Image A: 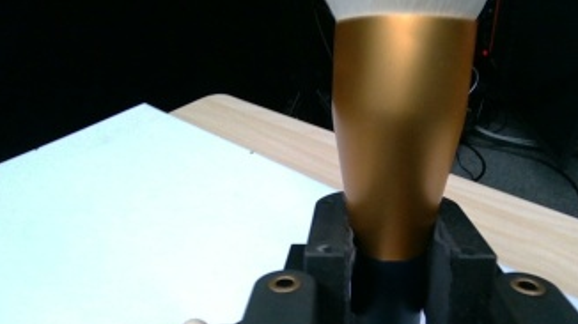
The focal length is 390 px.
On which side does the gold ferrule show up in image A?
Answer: Right.
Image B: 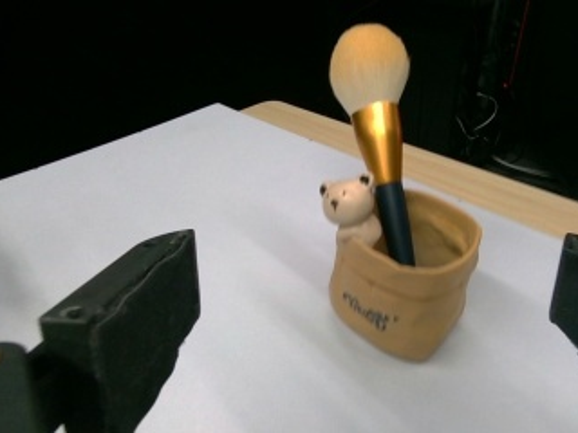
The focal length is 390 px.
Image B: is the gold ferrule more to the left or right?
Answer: Right.
